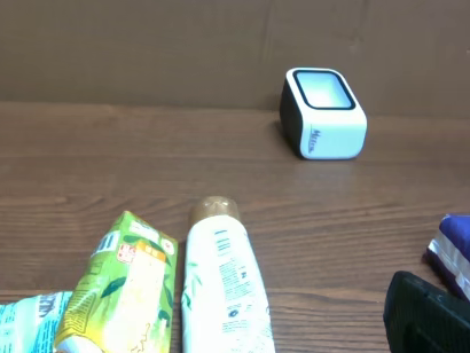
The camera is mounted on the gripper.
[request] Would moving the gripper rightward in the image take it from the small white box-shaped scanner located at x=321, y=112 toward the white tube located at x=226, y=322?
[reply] no
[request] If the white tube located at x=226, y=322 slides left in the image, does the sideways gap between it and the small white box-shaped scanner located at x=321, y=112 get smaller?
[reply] no
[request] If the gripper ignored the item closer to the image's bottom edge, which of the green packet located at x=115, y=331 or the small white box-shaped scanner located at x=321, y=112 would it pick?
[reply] the small white box-shaped scanner
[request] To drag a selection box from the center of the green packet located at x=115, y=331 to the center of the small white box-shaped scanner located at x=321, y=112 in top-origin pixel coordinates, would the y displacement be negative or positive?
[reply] negative
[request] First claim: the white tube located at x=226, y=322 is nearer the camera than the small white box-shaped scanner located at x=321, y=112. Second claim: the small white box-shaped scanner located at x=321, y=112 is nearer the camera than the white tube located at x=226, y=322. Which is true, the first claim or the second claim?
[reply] the first claim
